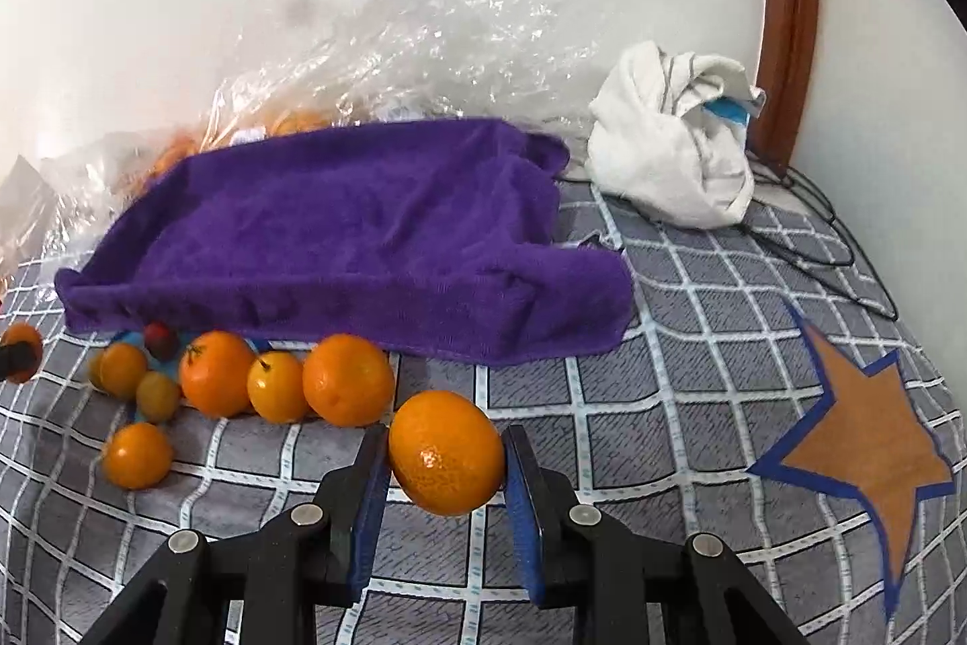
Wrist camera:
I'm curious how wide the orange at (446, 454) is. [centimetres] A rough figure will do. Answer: 3 centimetres
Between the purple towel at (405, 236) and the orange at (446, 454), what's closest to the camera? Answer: The orange
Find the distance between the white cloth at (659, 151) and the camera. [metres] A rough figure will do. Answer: 0.22 metres
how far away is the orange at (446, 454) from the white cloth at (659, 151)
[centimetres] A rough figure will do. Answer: 24 centimetres
